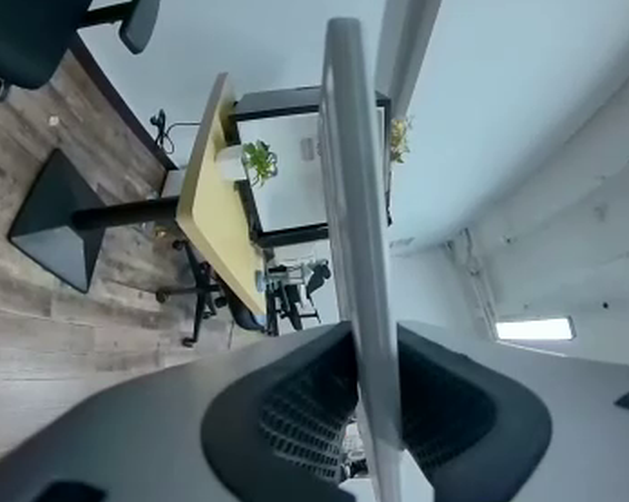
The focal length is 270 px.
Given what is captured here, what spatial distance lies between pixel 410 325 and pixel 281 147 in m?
0.713

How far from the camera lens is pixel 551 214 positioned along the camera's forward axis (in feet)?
5.967

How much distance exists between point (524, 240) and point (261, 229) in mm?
2825

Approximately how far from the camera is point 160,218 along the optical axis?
85.1cm

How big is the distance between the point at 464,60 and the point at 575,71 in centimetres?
74.6

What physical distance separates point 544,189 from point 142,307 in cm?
297.7

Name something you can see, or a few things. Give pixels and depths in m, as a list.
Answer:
- shelf [365, 270]: 0.081 m

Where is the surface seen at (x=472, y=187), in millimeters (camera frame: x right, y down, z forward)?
(1322, -499, 2009)

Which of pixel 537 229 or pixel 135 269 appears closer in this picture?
pixel 135 269

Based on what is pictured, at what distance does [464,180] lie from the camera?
6.135 feet

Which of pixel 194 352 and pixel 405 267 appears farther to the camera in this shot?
pixel 405 267

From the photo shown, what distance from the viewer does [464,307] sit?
141.23 inches

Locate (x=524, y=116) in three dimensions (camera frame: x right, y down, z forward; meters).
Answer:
(1.239, -0.754, 1.187)

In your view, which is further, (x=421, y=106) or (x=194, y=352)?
(x=194, y=352)

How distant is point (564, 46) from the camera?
69.7 centimetres

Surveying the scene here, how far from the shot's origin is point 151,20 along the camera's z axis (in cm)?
43.2

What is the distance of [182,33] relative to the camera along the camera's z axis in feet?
2.543

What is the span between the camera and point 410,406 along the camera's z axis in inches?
3.55
